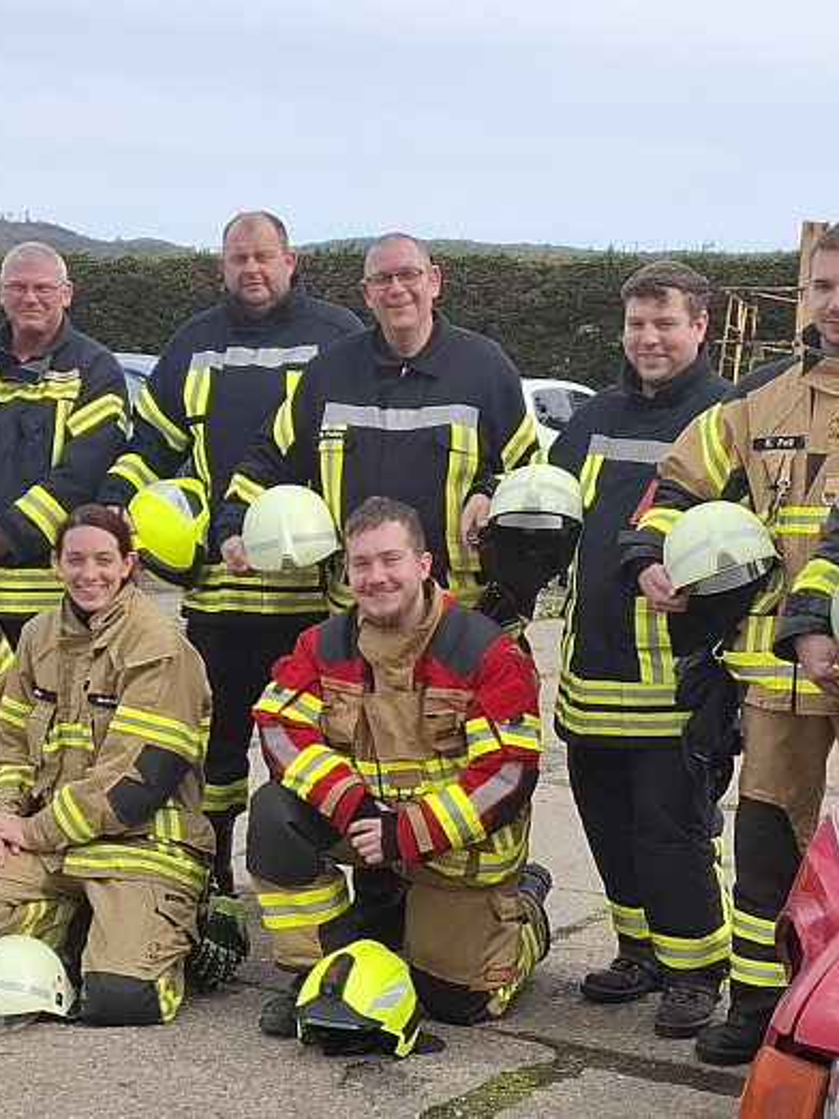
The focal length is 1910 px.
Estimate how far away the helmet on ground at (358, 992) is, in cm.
466.0
